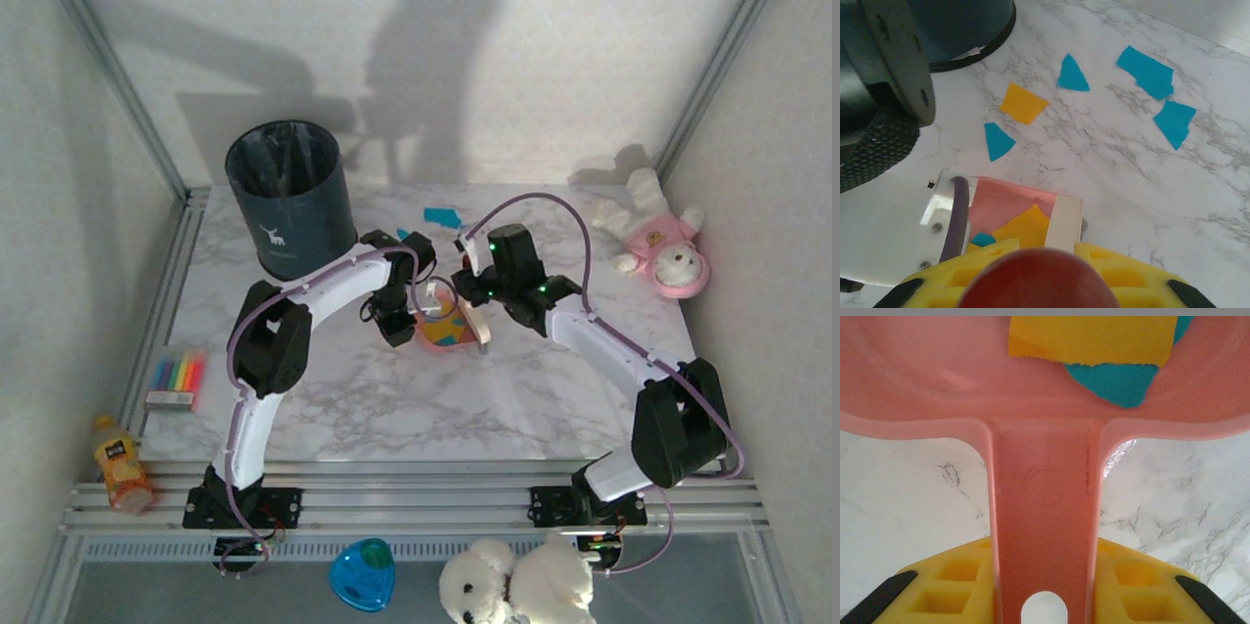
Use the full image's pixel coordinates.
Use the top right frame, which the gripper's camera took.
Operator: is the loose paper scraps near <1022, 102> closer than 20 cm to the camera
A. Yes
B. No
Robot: B
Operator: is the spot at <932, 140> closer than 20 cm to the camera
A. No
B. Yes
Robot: A
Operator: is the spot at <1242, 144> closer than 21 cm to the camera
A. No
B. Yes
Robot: A
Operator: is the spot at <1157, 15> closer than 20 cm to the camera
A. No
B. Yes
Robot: A
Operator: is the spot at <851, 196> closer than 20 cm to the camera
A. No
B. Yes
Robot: B
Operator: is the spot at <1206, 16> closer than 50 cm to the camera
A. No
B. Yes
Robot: B
